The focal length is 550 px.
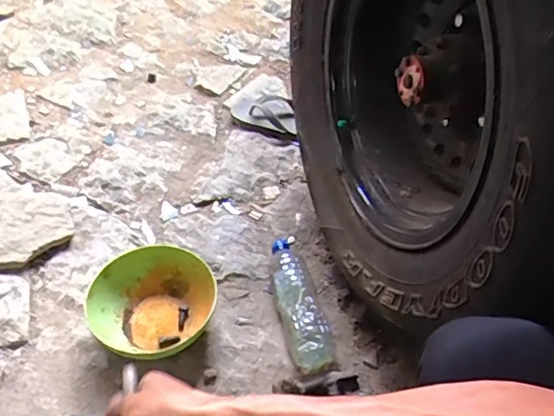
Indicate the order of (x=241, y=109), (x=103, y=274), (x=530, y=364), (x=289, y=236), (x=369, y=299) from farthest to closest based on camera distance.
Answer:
(x=241, y=109), (x=289, y=236), (x=103, y=274), (x=369, y=299), (x=530, y=364)

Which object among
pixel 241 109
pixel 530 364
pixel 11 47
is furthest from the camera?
pixel 11 47

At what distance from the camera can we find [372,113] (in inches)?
32.43

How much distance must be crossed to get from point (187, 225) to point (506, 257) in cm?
65.7

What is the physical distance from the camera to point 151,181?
42.98 inches

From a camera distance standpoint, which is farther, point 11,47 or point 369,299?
point 11,47

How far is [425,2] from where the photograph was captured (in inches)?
28.60

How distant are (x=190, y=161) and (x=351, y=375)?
557 millimetres

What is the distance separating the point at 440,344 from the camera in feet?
1.455

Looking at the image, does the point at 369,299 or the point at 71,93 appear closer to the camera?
the point at 369,299

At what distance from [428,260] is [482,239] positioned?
11.8cm

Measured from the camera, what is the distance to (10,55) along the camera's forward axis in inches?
52.78

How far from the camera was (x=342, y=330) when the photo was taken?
0.869m

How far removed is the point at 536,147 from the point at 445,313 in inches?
9.01

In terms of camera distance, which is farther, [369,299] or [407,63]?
[369,299]

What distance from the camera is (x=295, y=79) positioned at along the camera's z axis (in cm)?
93.7

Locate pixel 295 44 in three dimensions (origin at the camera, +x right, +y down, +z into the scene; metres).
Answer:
(0.030, -0.265, 0.890)

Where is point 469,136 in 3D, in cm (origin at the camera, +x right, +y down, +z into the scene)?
(25.0, -9.3, 71.6)

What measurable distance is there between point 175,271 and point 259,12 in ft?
3.029

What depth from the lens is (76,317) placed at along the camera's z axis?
0.873 m

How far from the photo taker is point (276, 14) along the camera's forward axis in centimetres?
153.0

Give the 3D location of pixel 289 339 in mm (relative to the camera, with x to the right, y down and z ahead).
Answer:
(19, 206, 864)

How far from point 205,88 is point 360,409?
41.18 inches
